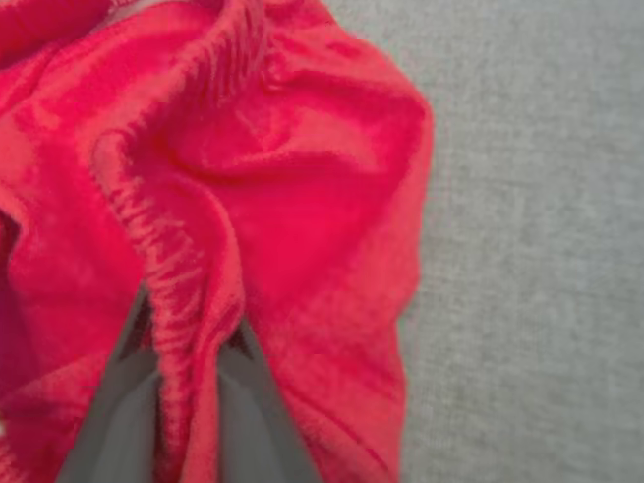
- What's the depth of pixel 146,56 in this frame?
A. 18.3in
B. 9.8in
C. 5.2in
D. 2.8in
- C
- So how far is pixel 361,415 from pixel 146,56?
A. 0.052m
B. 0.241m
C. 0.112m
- C
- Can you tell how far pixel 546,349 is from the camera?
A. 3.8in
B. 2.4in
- A
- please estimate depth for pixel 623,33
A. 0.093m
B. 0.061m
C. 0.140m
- C
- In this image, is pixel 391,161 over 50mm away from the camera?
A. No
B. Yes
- B
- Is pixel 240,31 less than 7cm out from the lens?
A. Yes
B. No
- B
